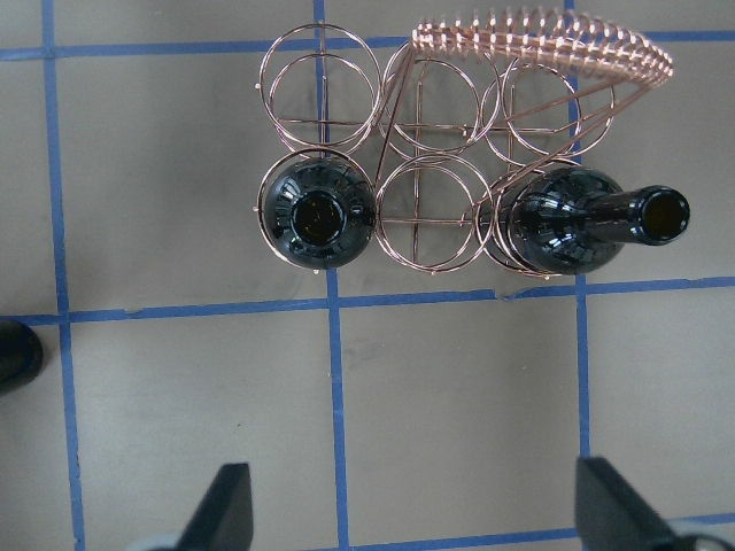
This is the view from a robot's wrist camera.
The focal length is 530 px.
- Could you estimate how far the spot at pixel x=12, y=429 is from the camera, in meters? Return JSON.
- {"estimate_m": 0.485}
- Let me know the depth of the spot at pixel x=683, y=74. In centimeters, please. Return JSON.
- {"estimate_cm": 51.0}
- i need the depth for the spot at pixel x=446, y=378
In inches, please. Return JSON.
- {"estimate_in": 20.0}
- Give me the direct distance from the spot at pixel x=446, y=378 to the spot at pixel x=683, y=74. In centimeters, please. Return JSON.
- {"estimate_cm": 37.0}
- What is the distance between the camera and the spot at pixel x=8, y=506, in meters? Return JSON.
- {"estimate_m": 0.488}
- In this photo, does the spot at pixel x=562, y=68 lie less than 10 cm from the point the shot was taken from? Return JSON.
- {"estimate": false}
